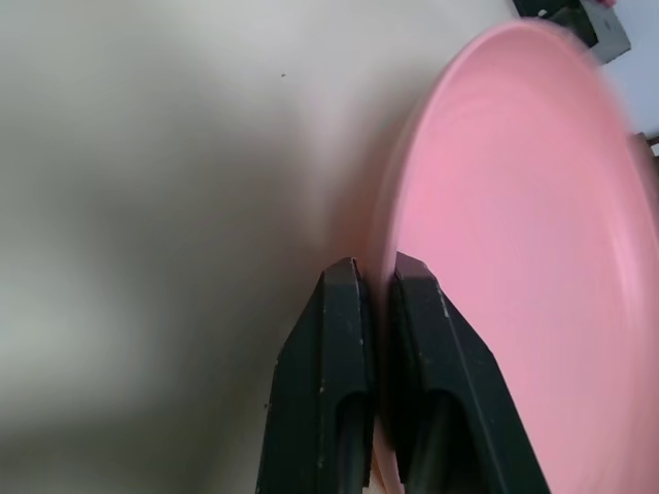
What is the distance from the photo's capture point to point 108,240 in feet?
0.284

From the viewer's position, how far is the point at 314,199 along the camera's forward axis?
12.5cm

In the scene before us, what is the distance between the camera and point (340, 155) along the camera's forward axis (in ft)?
0.453

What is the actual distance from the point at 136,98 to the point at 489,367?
0.099 metres

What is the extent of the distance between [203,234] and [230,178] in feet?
0.061

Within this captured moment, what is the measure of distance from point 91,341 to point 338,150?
93 millimetres

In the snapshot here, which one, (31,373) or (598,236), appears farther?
(598,236)

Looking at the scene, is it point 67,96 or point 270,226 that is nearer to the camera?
point 67,96

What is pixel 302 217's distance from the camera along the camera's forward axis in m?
0.120

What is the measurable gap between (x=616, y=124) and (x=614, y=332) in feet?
0.323

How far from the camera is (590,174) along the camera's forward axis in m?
0.195

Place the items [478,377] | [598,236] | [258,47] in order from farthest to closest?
[598,236] → [258,47] → [478,377]

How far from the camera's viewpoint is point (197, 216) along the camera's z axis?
3.95 inches

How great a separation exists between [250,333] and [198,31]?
0.291 feet

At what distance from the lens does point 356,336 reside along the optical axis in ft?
0.212

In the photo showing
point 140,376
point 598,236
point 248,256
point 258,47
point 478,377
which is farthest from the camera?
point 598,236

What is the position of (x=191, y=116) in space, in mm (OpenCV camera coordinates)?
(-36, -34, 108)

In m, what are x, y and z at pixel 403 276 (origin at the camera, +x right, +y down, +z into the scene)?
(0.014, 0.006, 0.075)

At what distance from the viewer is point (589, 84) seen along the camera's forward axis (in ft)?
0.547

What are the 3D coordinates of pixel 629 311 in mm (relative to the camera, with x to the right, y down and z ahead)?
(152, 34, 202)

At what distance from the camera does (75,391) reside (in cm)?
7.5

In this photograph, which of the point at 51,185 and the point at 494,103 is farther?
the point at 494,103

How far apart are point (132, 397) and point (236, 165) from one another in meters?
0.063
